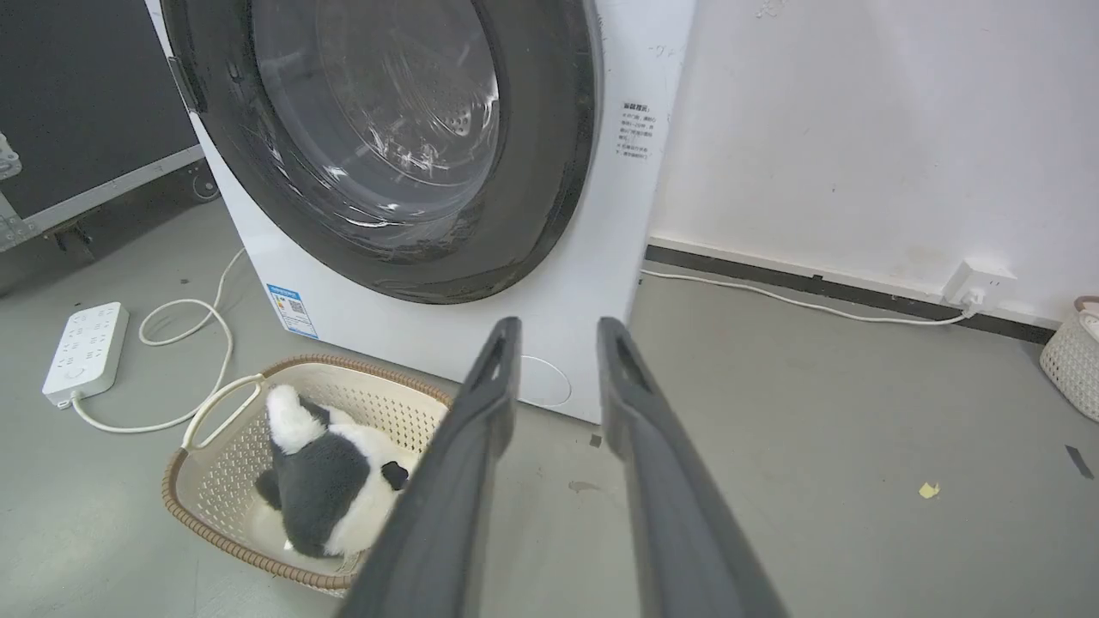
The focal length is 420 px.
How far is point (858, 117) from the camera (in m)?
0.756
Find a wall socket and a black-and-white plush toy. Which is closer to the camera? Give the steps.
Wall socket: at (979, 275), depth ≈ 82.4 cm
Black-and-white plush toy: at (333, 479), depth ≈ 47.1 cm
Comparison: 47.1 < 82.4
Answer: black-and-white plush toy
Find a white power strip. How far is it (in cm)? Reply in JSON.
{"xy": [86, 357], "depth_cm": 70.7}
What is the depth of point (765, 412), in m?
0.730
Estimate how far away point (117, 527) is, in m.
0.525
